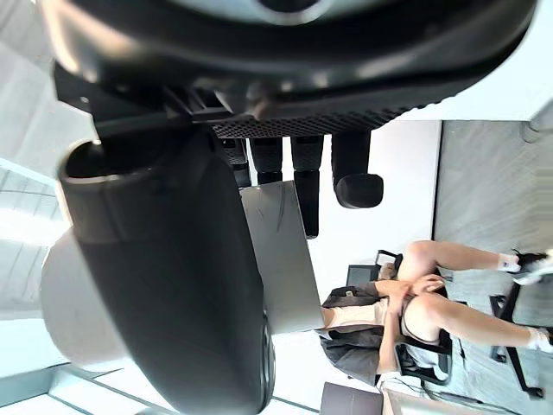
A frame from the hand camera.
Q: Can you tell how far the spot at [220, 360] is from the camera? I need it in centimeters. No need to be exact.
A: 6
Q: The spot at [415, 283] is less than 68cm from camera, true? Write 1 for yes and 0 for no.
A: 0
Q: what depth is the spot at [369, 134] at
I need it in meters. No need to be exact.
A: 0.13
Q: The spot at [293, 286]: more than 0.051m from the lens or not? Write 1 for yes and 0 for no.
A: 1
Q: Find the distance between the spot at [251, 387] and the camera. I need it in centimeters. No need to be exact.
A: 7
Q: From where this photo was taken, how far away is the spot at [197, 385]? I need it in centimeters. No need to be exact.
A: 6
